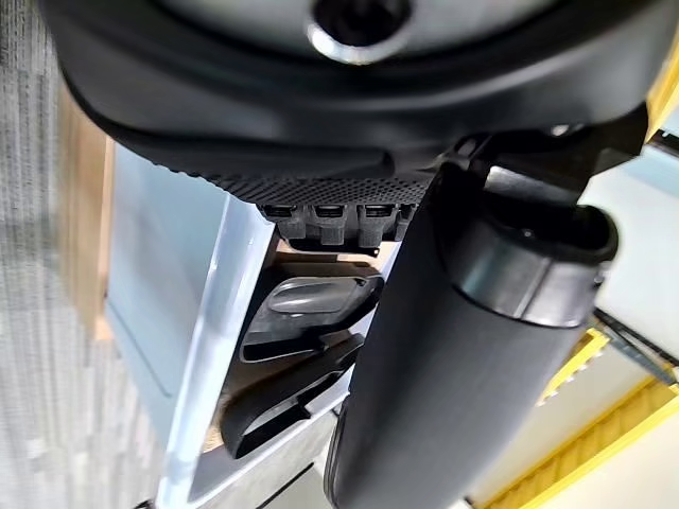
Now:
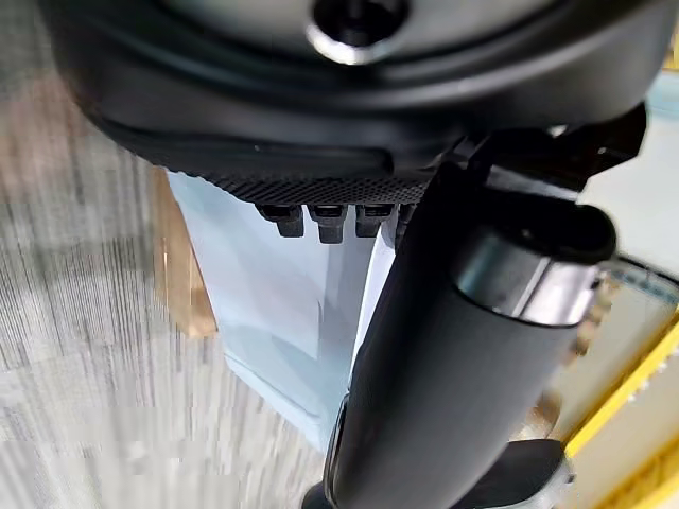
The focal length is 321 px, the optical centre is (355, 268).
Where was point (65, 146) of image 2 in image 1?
out of view
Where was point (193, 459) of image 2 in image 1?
[104, 455]
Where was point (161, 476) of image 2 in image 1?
[66, 473]
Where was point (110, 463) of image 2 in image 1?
[6, 459]
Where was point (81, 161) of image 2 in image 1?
out of view
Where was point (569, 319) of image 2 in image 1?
on the gripper
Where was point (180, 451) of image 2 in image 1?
[89, 447]
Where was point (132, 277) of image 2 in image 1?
[28, 263]
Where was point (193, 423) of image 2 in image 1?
[104, 419]
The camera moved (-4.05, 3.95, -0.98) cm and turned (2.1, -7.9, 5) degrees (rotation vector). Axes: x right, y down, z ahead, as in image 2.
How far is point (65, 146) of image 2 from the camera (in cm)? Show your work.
Match in image 1: out of view, so can't triangulate
Estimated depth: about 43.9 cm
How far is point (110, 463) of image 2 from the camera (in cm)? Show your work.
Match in image 1: (6, 459)
Lens distortion: too large to triangulate
Estimated depth: about 79.8 cm
